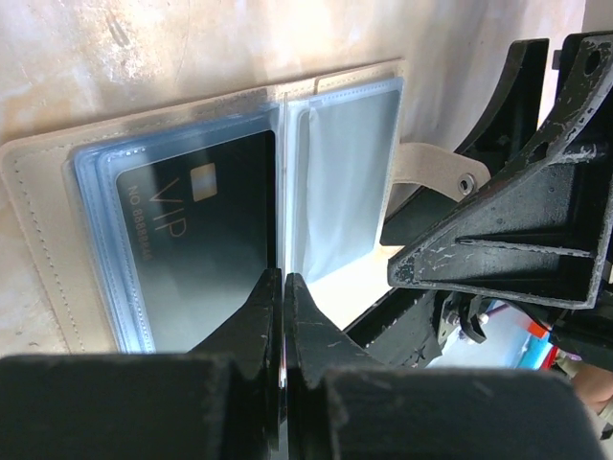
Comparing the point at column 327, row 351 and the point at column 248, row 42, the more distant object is the point at column 248, row 42.
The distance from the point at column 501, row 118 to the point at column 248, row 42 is 141 mm.
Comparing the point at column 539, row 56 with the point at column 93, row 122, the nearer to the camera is the point at column 93, row 122.
